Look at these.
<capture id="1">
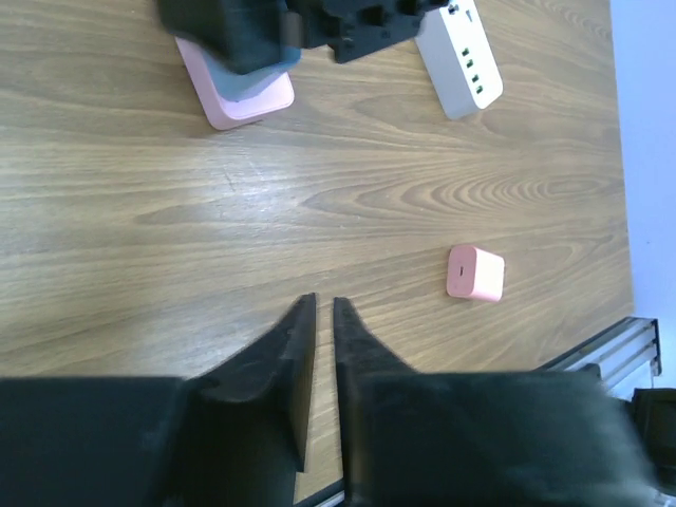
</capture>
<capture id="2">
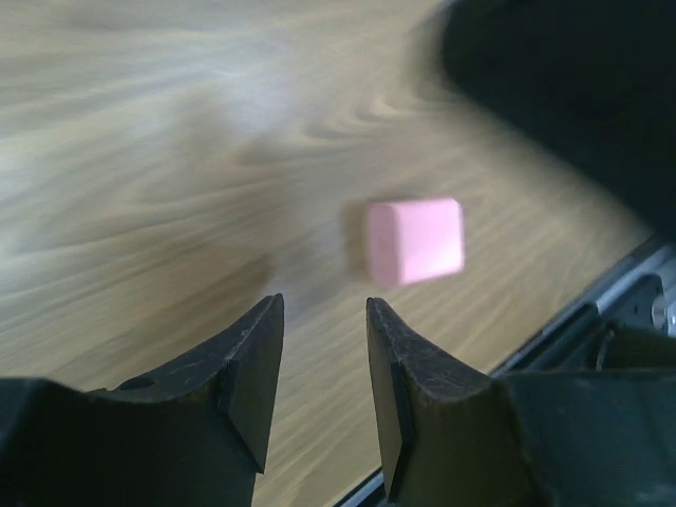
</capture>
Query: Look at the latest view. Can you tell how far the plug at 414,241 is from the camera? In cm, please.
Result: 19.5 cm
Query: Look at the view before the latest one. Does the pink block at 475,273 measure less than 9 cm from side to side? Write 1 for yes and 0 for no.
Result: 1
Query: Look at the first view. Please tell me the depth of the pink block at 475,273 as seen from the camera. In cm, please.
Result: 32.6 cm
